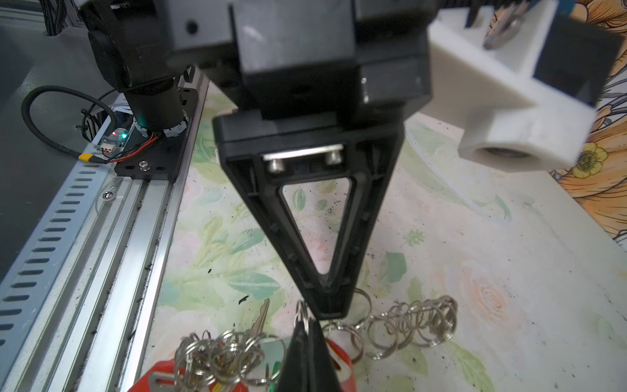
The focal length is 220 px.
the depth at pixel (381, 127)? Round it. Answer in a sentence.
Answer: Along the camera's viewing axis, pixel (381, 127) is 0.07 metres out.
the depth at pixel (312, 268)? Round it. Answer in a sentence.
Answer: Along the camera's viewing axis, pixel (312, 268) is 0.10 metres out.
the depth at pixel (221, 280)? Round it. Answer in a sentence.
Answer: Along the camera's viewing axis, pixel (221, 280) is 0.23 metres out.
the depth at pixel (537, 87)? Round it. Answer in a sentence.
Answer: Along the camera's viewing axis, pixel (537, 87) is 0.07 metres out.
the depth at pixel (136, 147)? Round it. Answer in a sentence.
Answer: Along the camera's viewing axis, pixel (136, 147) is 0.29 metres out.
